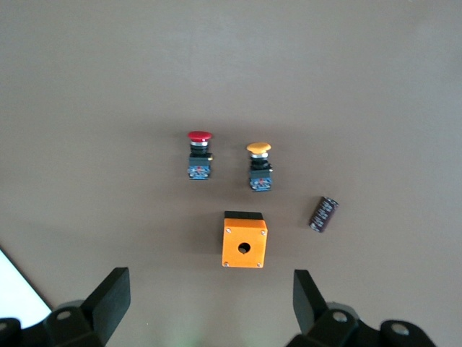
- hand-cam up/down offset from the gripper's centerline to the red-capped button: 86 mm up
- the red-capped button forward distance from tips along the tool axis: 298 mm
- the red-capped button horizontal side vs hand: left
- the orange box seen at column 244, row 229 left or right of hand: right
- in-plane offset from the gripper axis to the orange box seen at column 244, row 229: 33 mm right, 66 mm down
